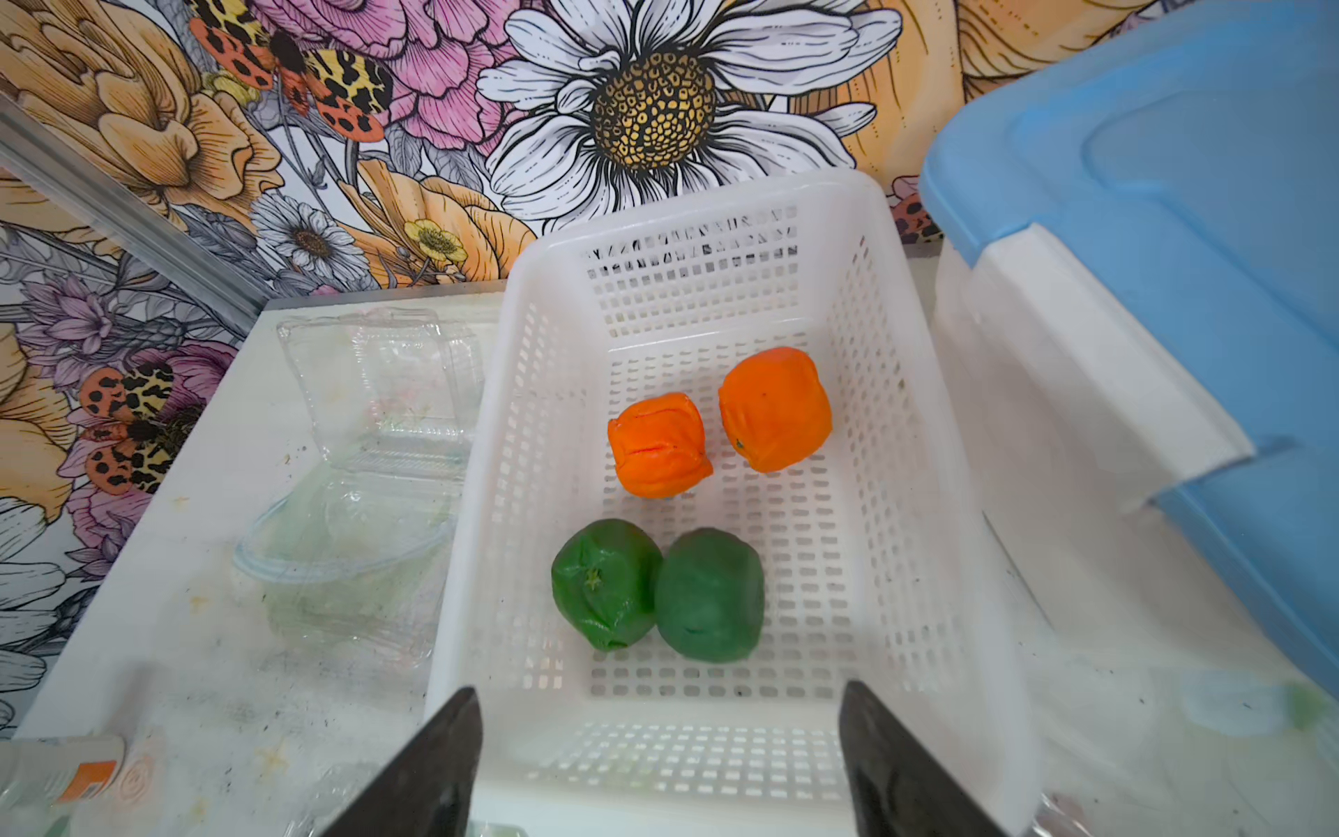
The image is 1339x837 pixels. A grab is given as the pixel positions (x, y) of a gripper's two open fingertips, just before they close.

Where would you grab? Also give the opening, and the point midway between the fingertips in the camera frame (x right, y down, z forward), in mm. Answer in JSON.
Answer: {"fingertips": [[606, 448], [722, 457]], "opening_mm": 86, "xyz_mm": [4, 11, 334]}

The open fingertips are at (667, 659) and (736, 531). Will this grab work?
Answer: Yes

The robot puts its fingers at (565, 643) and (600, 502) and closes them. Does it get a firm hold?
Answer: No

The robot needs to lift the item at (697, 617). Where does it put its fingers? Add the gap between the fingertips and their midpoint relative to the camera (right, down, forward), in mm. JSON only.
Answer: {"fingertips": [[644, 655], [646, 517]], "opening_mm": 81, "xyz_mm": [-7, 88, 305]}

